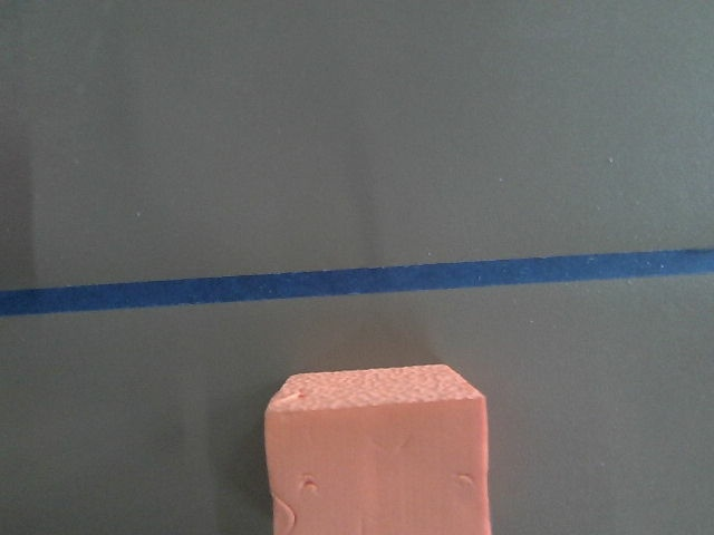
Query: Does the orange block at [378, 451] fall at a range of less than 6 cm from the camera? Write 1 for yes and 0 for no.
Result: 0
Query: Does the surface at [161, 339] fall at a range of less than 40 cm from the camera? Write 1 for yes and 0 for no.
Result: 1
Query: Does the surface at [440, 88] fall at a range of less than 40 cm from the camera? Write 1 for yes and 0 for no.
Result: 1
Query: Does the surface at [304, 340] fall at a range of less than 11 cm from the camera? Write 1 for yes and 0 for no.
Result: 0
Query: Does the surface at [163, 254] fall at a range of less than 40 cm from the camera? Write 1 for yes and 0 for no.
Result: 1
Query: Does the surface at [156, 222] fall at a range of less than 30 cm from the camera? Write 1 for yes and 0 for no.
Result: 1
